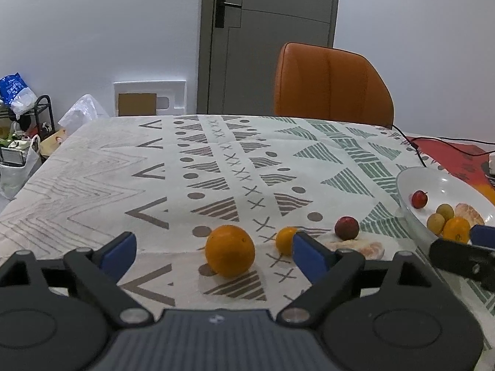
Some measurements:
As for the grey door and the patterned tablecloth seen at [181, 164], the farther away is the grey door.
For the big orange, the width is 0.039 meters.
Depth-wise, of the orange chair and the red fruit, the nearer is the red fruit.
A string stretched from the patterned tablecloth to the grey door seen at [270, 16] would measure 1.497 meters.
